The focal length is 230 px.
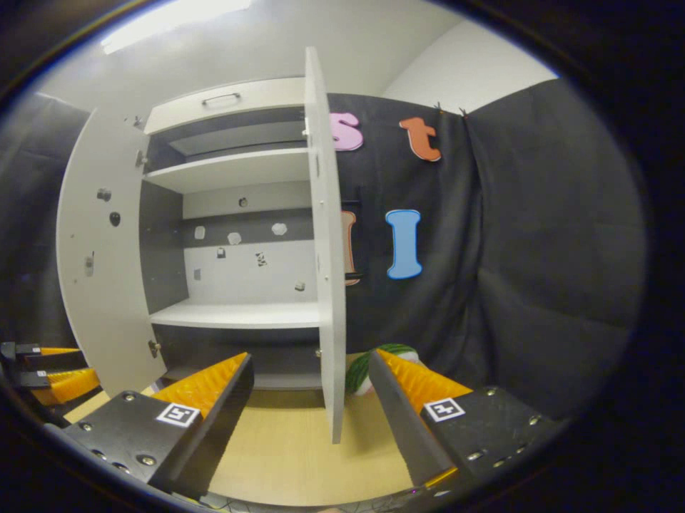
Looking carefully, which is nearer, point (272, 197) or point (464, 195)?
point (272, 197)

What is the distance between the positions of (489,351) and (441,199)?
888 mm

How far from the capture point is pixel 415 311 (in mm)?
1005

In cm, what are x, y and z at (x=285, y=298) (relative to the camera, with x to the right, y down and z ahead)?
(-20.2, 17.2, 78.2)

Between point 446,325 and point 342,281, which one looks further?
point 446,325

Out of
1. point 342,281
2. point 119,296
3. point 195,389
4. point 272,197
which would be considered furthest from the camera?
point 272,197

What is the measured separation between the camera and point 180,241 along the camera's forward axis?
65.5cm

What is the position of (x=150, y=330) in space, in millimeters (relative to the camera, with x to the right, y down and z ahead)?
(-509, 232, 425)

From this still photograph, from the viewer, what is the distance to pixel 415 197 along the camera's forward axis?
946 mm

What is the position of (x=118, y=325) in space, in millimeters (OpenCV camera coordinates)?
(-489, 175, 297)

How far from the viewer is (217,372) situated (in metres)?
0.101

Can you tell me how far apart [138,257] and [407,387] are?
64.4cm

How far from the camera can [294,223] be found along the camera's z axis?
764mm

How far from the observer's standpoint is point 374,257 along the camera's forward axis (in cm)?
93.4

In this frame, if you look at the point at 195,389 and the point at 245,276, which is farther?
the point at 245,276

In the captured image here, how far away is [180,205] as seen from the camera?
65.5 centimetres

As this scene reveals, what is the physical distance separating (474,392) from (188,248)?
2.874 ft

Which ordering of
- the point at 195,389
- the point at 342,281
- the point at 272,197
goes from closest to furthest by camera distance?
the point at 195,389
the point at 342,281
the point at 272,197

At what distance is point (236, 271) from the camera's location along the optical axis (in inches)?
29.11

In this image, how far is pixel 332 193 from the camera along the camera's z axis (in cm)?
24.5

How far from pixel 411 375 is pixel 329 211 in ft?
0.641

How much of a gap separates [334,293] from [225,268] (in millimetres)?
622

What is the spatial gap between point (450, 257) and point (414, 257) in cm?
19.4
